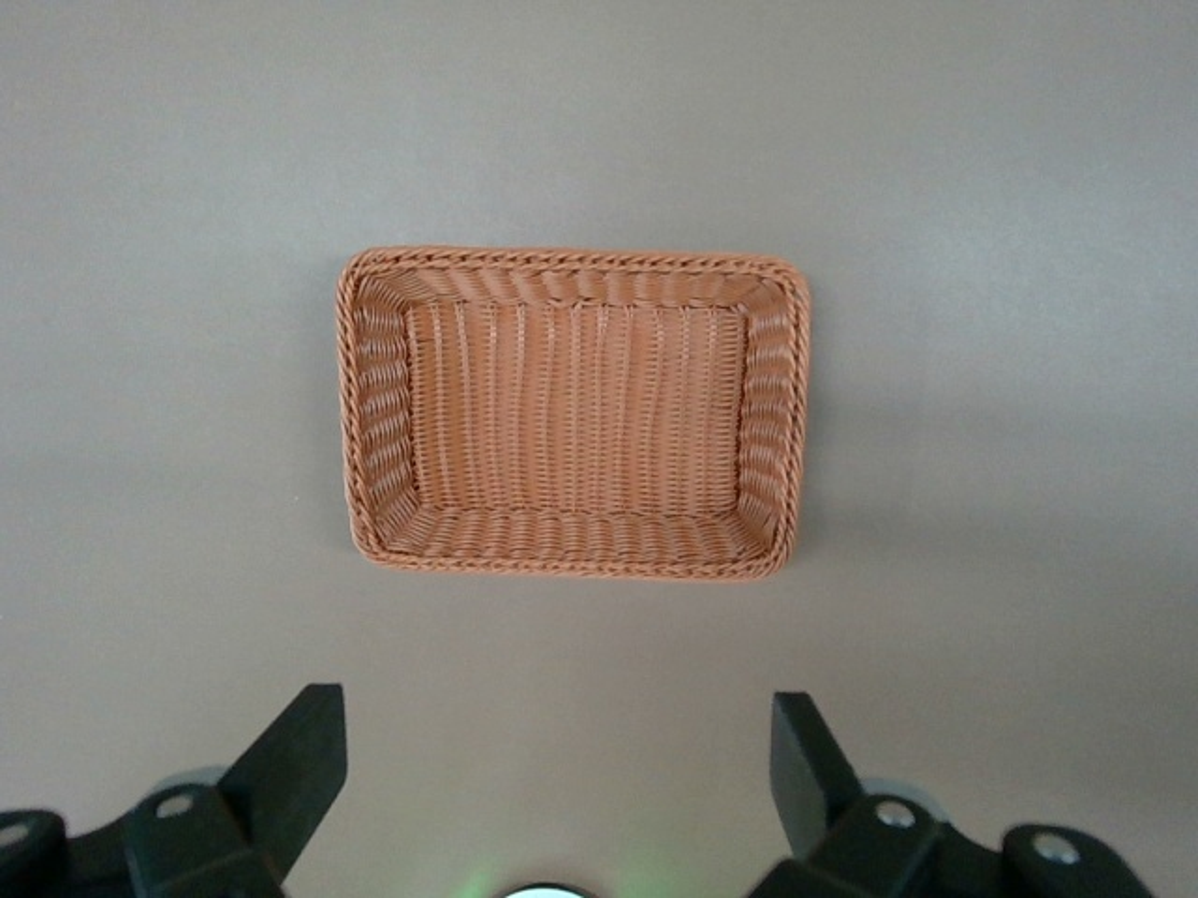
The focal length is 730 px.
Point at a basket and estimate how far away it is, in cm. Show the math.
Location: (558, 410)
Endpoints: (342, 405), (804, 420)
Size in pixels = sqrt((804 - 342)**2 + (420 - 405)**2) = 462 px
Real size ~ 34.4 cm
Distance = focal length * real size / size in pixels = 730 * 34.4 / 462 = 54.4 cm
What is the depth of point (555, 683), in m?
0.65
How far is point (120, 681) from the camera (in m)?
0.65
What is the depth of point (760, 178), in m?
0.56
